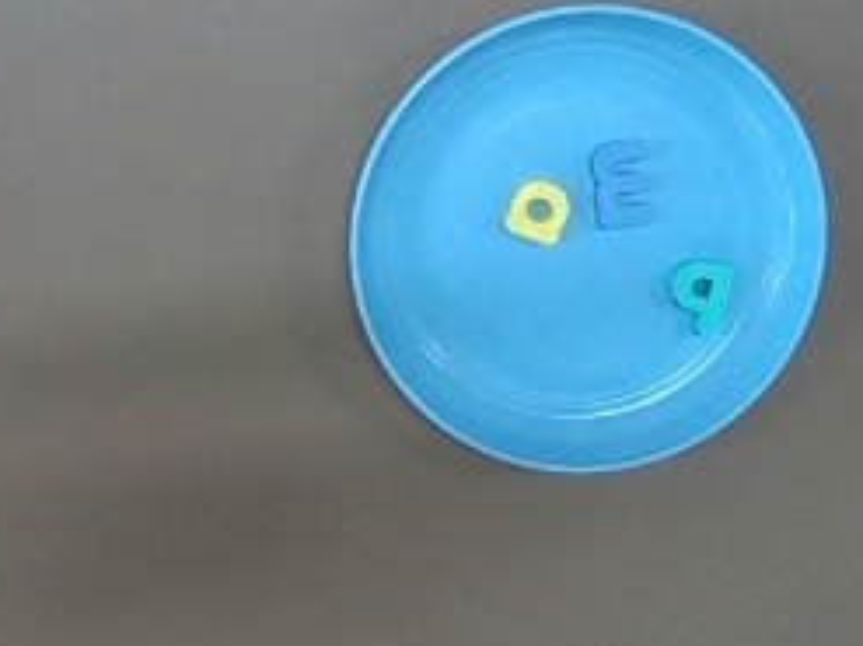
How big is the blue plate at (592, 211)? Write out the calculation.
Real size ≈ 19.7 cm
Edges: (419, 408), (757, 70)
Size in the image = √((757 - 419)² + (408 - 70)²) = 478 px
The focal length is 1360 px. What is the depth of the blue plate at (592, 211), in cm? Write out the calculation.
Depth = focal length × real size / size in the image = 1360 × 19.7 / 478 = 56.1 cm
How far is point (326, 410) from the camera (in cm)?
59.4
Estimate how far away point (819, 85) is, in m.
0.572
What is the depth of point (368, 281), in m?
0.567
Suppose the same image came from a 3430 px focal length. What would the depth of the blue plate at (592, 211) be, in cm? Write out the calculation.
Depth = focal length × real size / size in the image = 3430 × 19.7 / 478 = 141.4 cm
